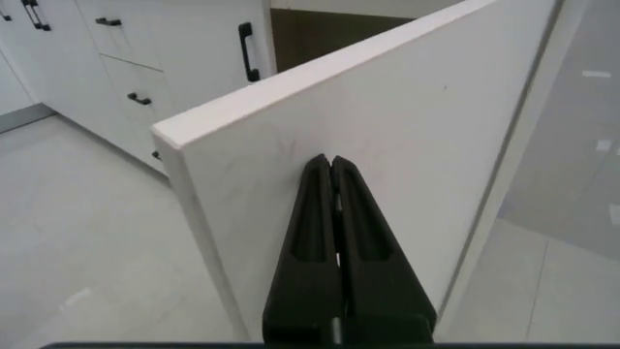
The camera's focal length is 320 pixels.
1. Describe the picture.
A black gripper is up against a white panel that looks like an open cabinet door, with white cabinets with black handles and a pale, shiny floor behind it.
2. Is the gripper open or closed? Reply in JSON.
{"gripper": "closed"}
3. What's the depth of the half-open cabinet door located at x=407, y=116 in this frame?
about 16 cm
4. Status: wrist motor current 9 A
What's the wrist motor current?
The wrist motor current is 9 A.
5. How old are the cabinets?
Can't tell from the photo.
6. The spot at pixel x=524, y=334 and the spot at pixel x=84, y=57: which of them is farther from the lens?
the spot at pixel x=84, y=57
